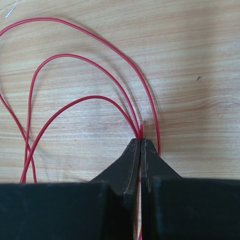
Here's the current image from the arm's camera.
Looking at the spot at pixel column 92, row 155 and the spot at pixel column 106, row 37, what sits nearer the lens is the spot at pixel column 106, row 37.
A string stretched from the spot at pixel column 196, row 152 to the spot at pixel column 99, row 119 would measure 3 in.
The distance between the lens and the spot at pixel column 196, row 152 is 6 in.
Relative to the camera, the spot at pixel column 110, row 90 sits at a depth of 6 in.
